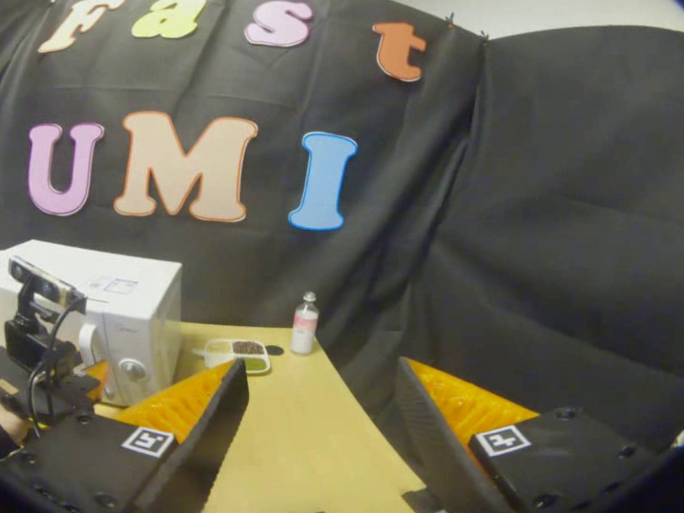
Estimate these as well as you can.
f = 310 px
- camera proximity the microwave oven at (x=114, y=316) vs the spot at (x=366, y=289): The microwave oven at (x=114, y=316).
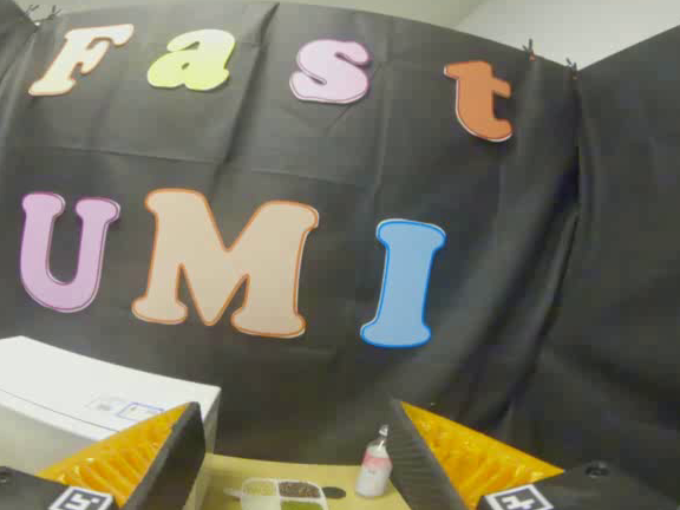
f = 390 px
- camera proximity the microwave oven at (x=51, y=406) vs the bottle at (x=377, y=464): The microwave oven.
